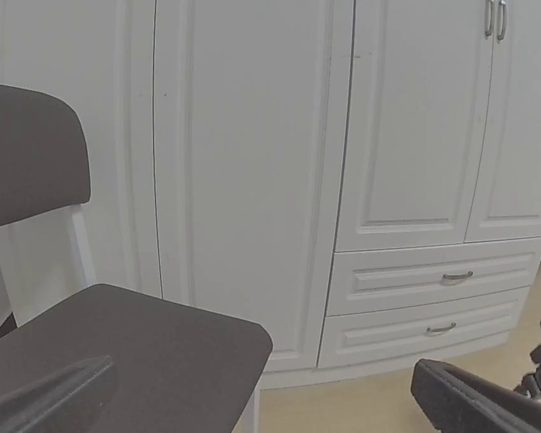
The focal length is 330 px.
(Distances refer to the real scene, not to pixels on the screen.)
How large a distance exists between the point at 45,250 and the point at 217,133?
0.46m

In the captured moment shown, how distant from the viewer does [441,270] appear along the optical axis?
852mm

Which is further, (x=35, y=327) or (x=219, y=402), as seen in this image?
(x=35, y=327)

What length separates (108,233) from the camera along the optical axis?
66.0cm

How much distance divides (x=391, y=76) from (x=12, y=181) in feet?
2.44

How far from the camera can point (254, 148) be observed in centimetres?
65.9

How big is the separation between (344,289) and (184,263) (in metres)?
0.40

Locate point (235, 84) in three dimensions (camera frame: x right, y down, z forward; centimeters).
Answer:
(-6.9, -25.9, 61.0)

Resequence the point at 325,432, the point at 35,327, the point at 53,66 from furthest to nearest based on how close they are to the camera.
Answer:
the point at 325,432
the point at 53,66
the point at 35,327

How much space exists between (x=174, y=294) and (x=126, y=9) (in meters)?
0.61

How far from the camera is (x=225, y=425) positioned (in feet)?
1.07

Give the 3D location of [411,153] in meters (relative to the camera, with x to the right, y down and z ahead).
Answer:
(0.331, -0.146, 0.726)

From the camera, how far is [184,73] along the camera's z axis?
0.59 metres

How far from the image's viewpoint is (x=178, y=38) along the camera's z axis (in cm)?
56.1

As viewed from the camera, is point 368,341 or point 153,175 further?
point 368,341

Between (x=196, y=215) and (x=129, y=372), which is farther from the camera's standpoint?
(x=196, y=215)

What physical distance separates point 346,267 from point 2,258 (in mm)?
820

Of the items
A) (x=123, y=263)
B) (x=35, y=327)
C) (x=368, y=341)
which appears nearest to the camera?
(x=35, y=327)

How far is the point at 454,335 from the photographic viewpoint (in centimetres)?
95.6

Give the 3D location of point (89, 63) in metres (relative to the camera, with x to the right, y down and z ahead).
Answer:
(-0.351, -0.295, 0.544)

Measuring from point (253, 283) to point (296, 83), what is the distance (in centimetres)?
45.4

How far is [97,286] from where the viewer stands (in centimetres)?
57.0

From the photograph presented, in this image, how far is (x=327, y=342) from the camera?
2.819 feet
